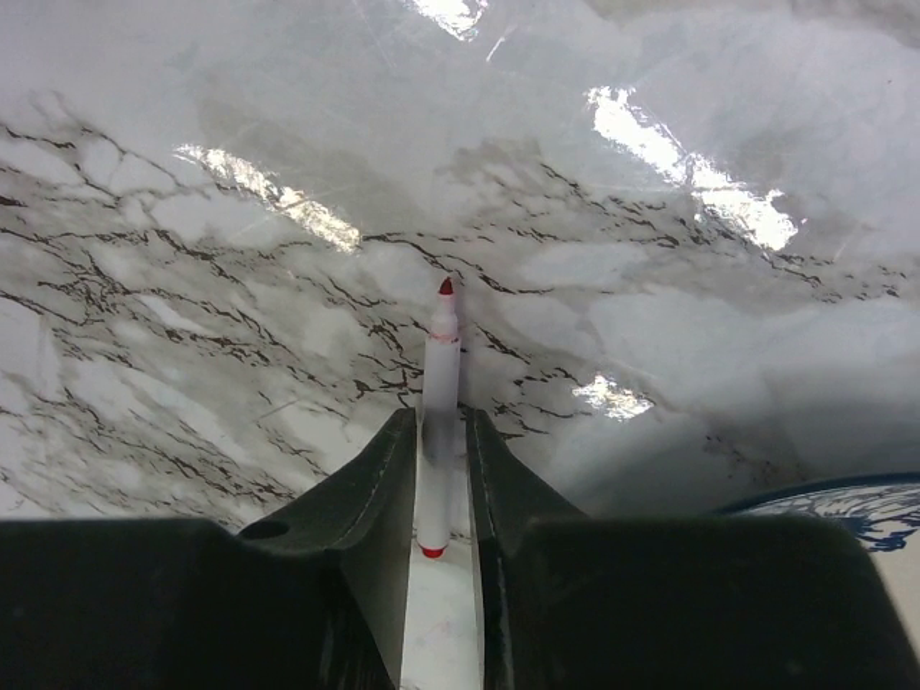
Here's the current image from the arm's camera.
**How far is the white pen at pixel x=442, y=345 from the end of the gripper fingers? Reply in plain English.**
Straight-line range from the fingertips to the white pen at pixel x=442, y=345: 2.2cm.

